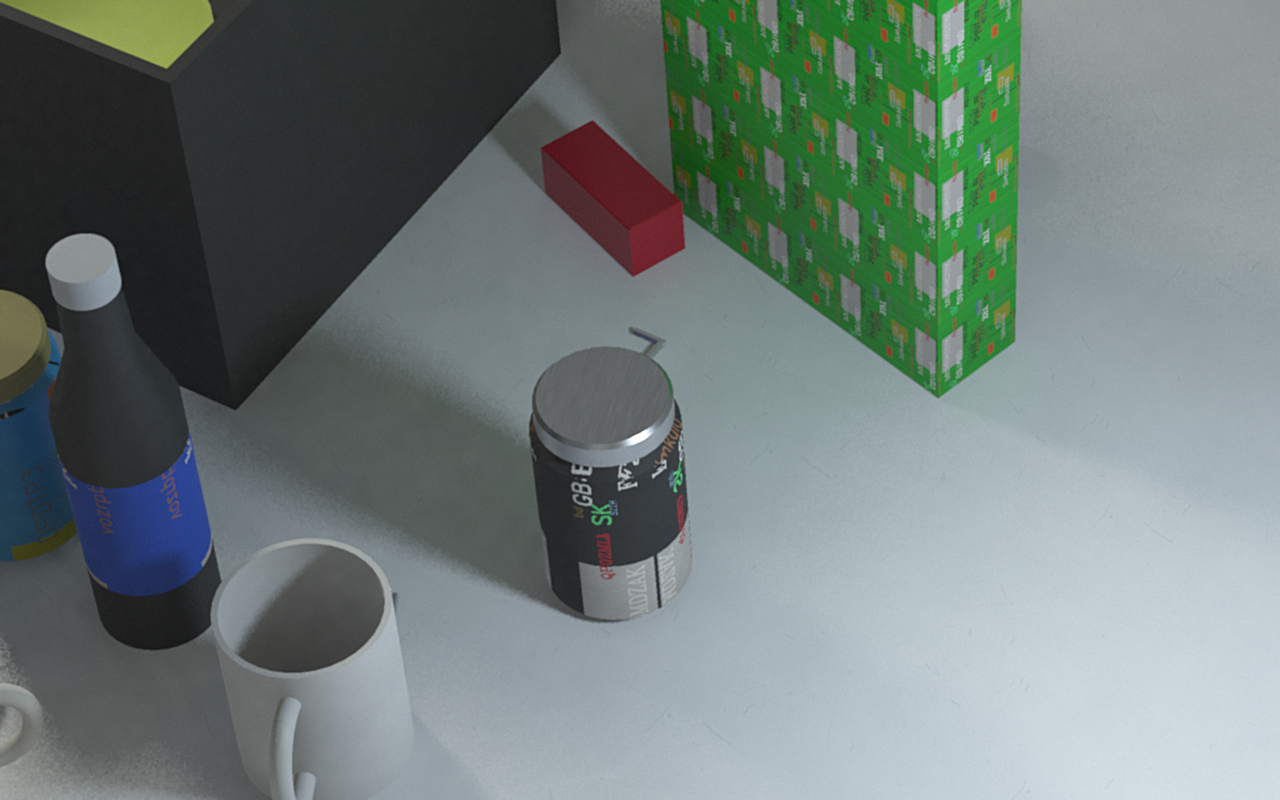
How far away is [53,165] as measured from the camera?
1.829 meters

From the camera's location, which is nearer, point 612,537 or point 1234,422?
point 612,537

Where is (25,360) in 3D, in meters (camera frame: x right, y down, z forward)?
(-0.283, -0.018, 1.748)

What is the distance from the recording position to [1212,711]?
1725 millimetres

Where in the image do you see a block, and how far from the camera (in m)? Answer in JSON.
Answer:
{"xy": [613, 198], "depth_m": 1.926}

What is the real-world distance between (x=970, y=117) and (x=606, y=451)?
9.16 inches

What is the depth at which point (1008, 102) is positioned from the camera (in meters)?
1.763

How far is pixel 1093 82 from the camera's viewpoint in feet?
6.608

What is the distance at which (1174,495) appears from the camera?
1814 millimetres

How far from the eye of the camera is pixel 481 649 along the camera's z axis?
1.775m

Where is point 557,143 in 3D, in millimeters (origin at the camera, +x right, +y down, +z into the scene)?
(-43, -132, 1956)

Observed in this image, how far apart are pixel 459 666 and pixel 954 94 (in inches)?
13.78

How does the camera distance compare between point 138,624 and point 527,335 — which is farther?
point 527,335

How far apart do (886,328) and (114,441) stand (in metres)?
0.403

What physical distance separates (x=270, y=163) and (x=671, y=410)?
0.257m

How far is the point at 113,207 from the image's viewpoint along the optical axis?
182.4 cm

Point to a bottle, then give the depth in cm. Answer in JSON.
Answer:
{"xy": [127, 460], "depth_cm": 169.0}

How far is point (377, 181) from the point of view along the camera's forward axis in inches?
75.93
